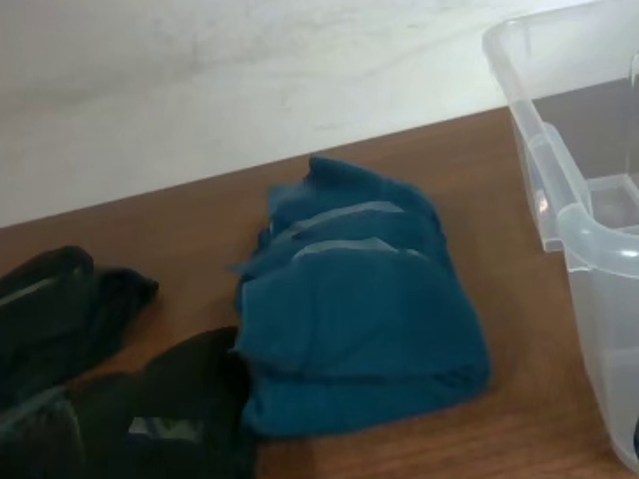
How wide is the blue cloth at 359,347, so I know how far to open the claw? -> 11.4 cm.
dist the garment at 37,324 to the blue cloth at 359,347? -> 25.0 cm.
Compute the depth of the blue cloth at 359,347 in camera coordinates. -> 27.7 cm.
